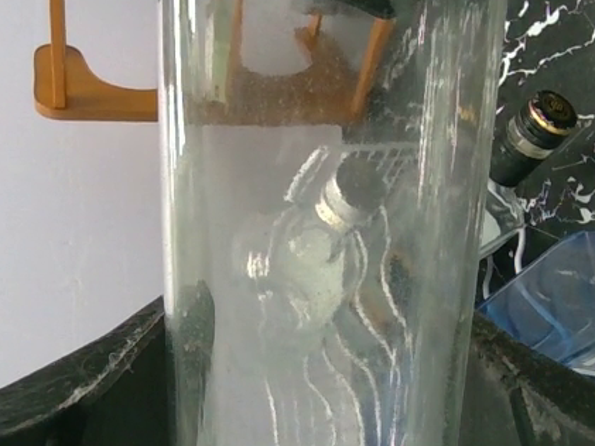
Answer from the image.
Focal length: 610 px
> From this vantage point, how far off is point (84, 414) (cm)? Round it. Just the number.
8
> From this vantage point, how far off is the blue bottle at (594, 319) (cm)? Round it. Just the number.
27
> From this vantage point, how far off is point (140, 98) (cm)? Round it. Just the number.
55
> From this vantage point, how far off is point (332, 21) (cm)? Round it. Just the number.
9
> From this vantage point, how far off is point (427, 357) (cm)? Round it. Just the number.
10
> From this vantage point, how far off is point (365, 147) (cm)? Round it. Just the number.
9
